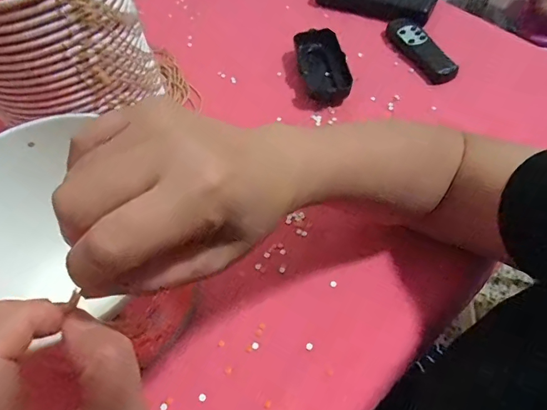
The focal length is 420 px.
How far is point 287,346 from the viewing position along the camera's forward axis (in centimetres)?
32.9

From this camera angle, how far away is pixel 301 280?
36.0cm

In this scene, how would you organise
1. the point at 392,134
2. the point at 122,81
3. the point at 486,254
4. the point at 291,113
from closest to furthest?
the point at 392,134 → the point at 486,254 → the point at 122,81 → the point at 291,113

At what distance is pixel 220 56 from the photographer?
1.767 ft

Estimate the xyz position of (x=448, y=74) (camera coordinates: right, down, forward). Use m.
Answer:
(0.204, -0.152, 0.484)

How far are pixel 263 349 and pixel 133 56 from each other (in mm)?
292

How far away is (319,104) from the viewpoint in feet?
1.557

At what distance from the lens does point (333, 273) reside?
0.359 m

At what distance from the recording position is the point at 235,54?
53.6 cm

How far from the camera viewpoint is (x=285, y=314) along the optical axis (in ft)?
1.127

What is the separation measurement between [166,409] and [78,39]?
29.7 centimetres

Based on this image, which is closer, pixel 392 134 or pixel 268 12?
pixel 392 134

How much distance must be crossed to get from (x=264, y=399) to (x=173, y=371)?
0.074m

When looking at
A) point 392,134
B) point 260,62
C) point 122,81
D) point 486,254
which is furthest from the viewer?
point 260,62

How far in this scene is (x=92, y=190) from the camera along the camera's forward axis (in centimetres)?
14.7

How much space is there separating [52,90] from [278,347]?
294 millimetres

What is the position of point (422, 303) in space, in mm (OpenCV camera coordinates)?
(121, 80, 339)

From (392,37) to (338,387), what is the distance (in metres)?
0.417

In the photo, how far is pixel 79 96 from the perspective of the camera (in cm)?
37.8

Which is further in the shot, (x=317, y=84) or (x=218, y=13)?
(x=218, y=13)

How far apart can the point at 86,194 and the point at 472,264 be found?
299mm

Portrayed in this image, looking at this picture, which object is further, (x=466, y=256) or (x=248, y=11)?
(x=248, y=11)

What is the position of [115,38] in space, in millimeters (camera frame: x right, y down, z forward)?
(-138, -146, 365)
